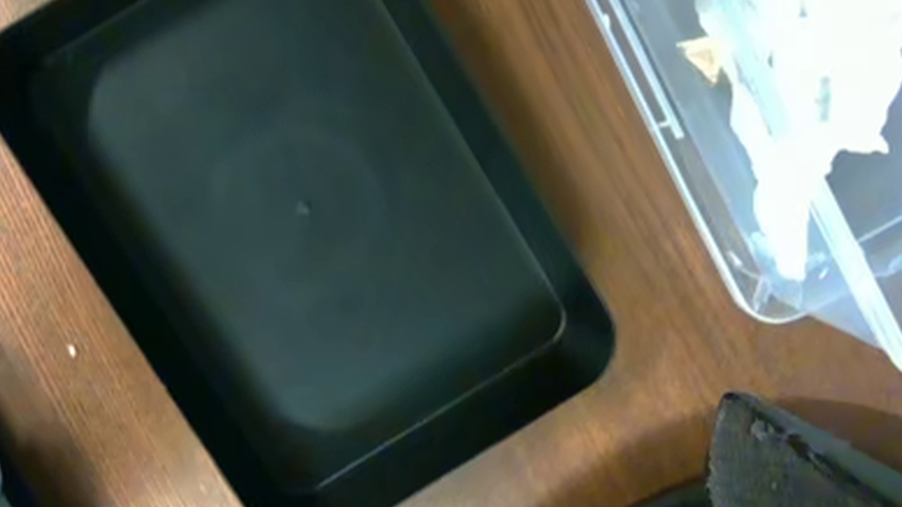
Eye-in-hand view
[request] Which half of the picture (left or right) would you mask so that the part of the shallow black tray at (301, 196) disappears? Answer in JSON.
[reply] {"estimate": "left"}
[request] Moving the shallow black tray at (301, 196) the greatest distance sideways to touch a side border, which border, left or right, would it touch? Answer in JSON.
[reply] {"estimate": "right"}
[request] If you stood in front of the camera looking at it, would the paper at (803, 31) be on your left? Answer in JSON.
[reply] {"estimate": "yes"}
